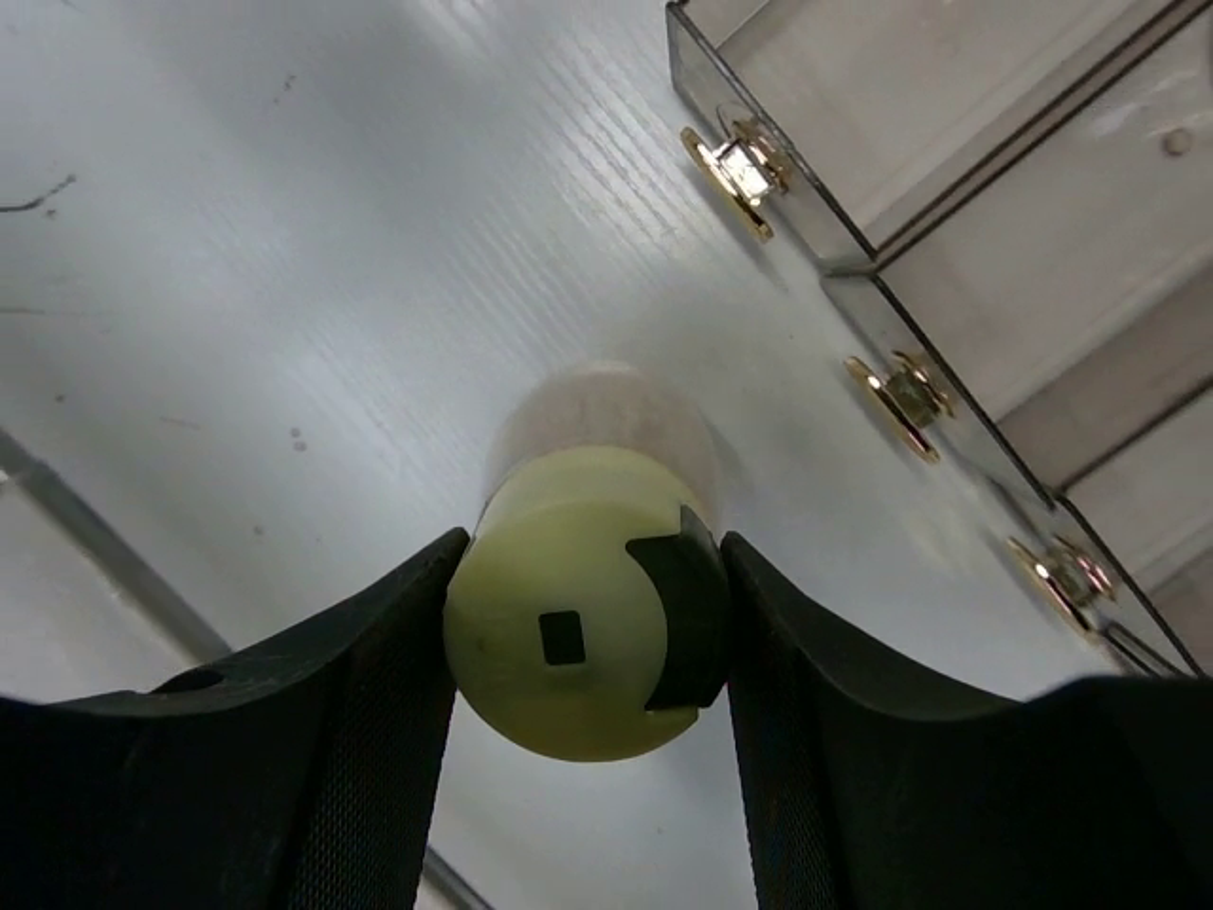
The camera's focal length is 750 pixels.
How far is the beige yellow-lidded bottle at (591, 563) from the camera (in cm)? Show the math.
Real span ≈ 4.1 cm
Opposite edges: (463, 563), (719, 563)
Span in pixels = 719 − 463 = 256 px
Distance from the camera = focal length × real span / span in pixels = 750 × 4.1 / 256 = 12.0 cm
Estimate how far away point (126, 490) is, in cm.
28.2
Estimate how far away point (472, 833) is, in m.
0.307
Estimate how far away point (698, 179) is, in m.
0.244
